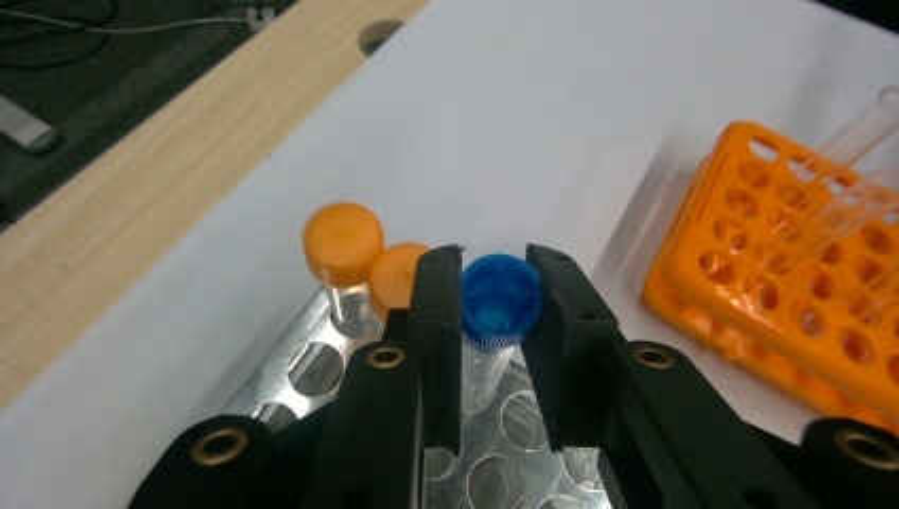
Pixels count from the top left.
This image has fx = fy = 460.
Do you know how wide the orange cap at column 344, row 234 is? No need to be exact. 2 cm
